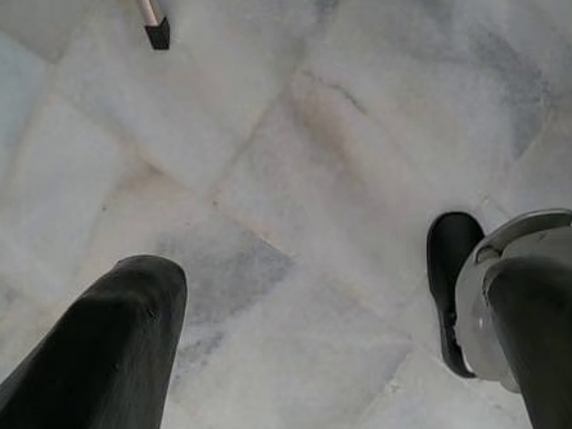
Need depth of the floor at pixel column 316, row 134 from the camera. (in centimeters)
roughly 63.2 cm
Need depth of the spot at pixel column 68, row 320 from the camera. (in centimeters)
roughly 7.0 cm
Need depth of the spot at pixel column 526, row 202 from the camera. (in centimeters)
roughly 58.5 cm
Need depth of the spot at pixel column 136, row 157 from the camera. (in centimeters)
roughly 67.7 cm
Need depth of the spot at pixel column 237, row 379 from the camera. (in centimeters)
roughly 65.2 cm
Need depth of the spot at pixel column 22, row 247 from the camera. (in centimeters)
roughly 71.2 cm
